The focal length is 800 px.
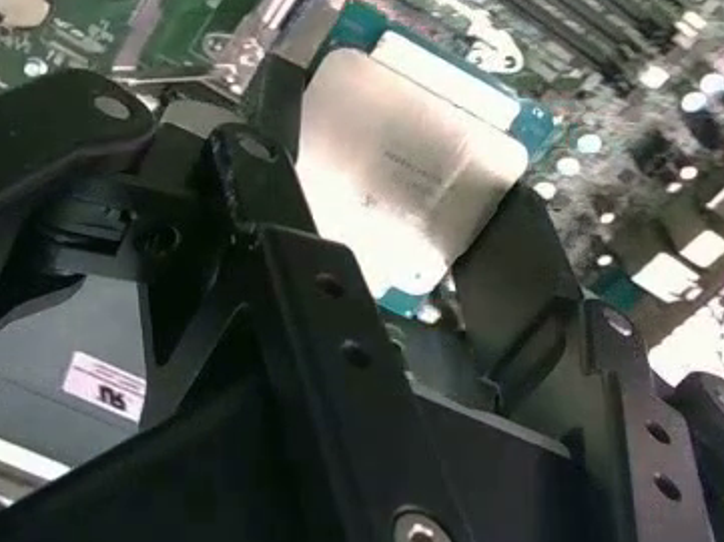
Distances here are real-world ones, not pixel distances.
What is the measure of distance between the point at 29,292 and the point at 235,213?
28 millimetres

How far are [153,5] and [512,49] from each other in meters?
0.135

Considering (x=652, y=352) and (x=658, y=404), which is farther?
(x=652, y=352)

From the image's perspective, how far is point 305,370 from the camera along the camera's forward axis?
0.244 ft

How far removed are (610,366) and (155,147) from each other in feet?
0.227

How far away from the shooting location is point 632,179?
0.328 m

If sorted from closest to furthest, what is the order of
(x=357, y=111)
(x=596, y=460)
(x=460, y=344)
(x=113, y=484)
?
(x=113, y=484), (x=596, y=460), (x=357, y=111), (x=460, y=344)

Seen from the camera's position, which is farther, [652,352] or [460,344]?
[460,344]

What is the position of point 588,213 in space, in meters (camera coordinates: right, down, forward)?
(0.096, -0.025, 0.338)

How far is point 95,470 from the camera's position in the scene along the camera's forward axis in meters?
0.066

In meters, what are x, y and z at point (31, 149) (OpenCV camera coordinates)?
(-0.037, -0.014, 0.088)

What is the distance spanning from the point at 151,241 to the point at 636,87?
0.754 feet

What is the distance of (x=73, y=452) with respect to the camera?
0.209m

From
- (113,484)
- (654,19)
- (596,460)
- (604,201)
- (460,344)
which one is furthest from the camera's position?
(460,344)

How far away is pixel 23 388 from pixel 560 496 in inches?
6.77

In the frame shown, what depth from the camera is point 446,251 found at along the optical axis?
0.154 m

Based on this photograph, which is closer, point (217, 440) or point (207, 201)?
point (217, 440)

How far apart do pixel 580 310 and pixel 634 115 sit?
21.4 centimetres

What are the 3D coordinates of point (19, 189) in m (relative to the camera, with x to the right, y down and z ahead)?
(-0.036, -0.009, 0.083)

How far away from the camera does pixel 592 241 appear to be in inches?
13.65

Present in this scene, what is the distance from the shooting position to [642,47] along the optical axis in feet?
0.937

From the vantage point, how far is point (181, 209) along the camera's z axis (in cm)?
10.4

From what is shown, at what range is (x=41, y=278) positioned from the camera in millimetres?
98
